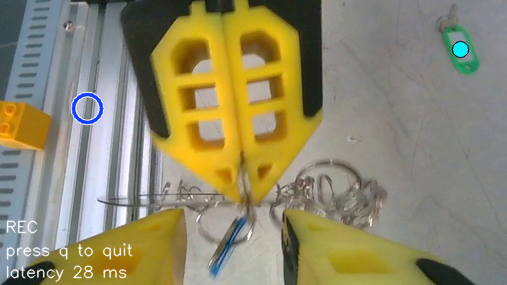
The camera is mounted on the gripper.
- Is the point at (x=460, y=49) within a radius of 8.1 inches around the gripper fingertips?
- Nope.
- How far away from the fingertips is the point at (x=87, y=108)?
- 10.1 inches in a straight line.
